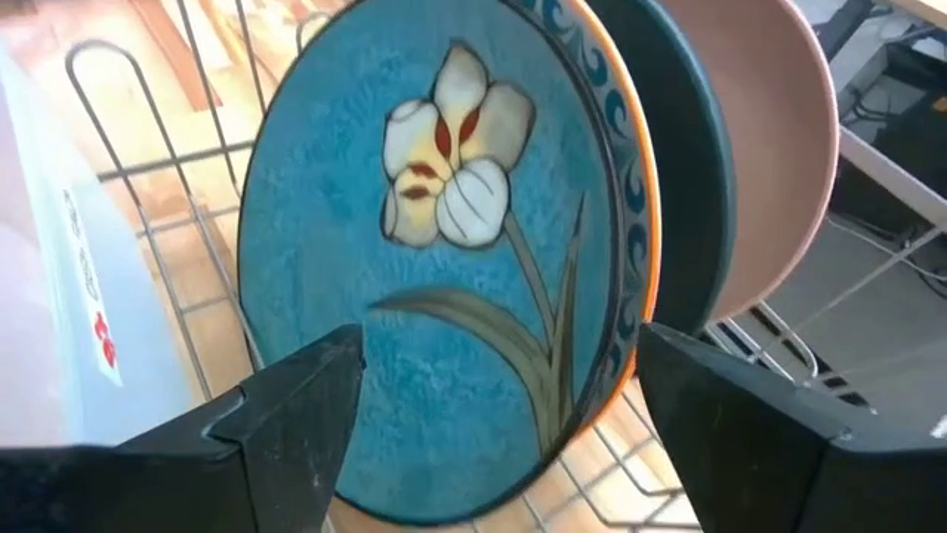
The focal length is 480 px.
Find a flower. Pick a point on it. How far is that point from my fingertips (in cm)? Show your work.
Where the fingertips would meet: at (518, 345), depth ≈ 10.9 cm
Flower: at (455, 133), depth ≈ 18.6 cm
Forward = object depth - fingertip depth = 18.6 - 10.9 = 7.7 cm
Right of the fingertips ≈ -1.7 cm
Down from the fingertips ≈ -6.8 cm
Straight-line distance = √(forward² + right² + down²) = √(7.7² + (-1.7)² + (-6.8)²) = 10.4 cm
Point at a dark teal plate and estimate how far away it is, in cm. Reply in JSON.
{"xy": [672, 83], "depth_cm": 14.3}
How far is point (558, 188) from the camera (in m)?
0.15
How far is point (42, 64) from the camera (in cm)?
37.0
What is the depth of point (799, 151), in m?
0.19
